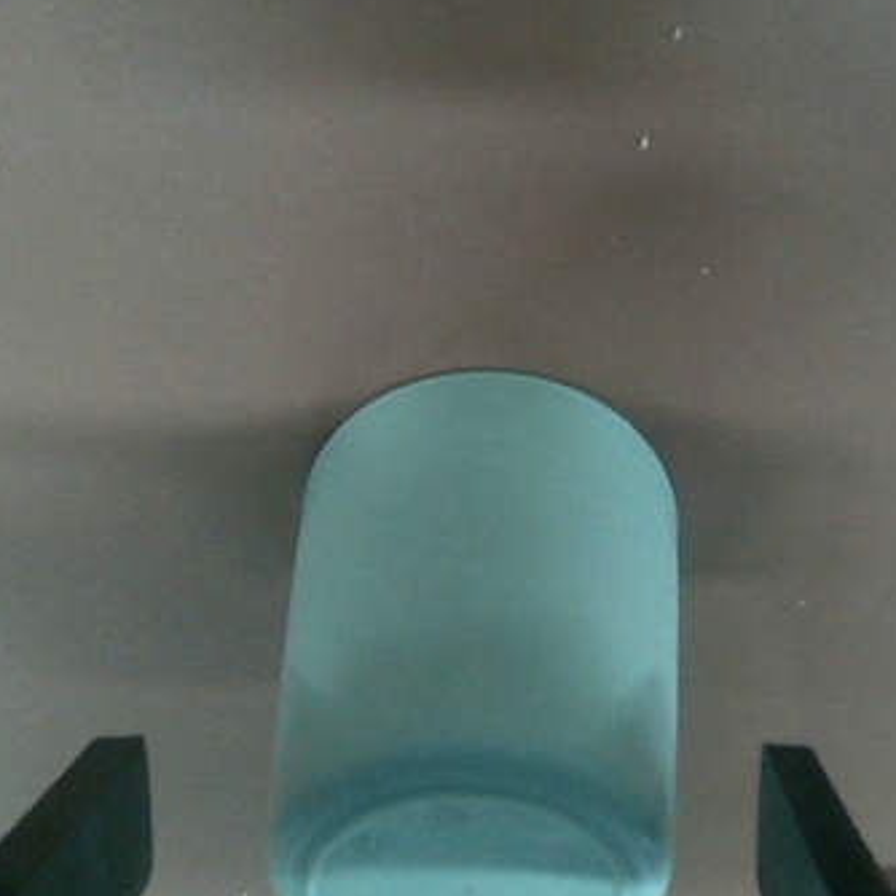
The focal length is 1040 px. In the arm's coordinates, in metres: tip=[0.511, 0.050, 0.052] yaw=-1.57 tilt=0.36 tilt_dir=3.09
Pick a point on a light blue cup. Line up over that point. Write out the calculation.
Light blue cup: at (476, 728)
Going straight down, the gripper lands at: (464, 768)
Gap right in the image ≈ 0.004 m
Gap up in the image ≈ 0.032 m
Image right, in the arm's axes = (cos(yaw), sin(yaw)) = (cos(-1.57), sin(-1.57)) = (0.001, -1.000)
Image up, in the arm's axes = (-sin(yaw), cos(yaw)) = (1.000, 0.001)
Move = gap right * image right + gap up * image up = 0.004 * (0.001, -1.000) + 0.032 * (1.000, 0.001) = (0.032, -0.004) m
Target = tip + move = (0.511, 0.050) + (0.032, -0.004) = (0.543, 0.046) m
Distance to move = sqrt(0.032^2 + (-0.004)^2) = 0.032 m
Lined up before moving (within 0.02 m)? 0.032 >= 0.02, so no
